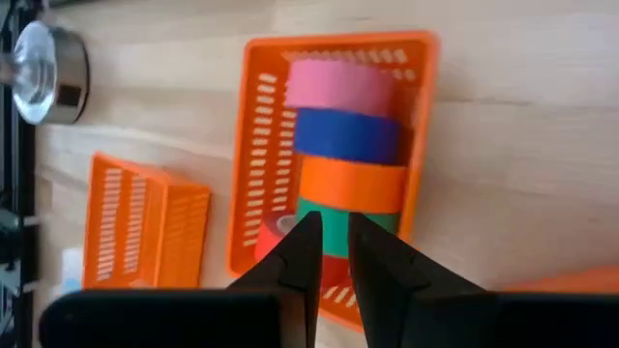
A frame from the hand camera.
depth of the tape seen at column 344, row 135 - 16.0cm.
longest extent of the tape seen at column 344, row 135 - 5.6cm.
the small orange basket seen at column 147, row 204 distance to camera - 33.4cm.
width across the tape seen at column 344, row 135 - 2.3cm.
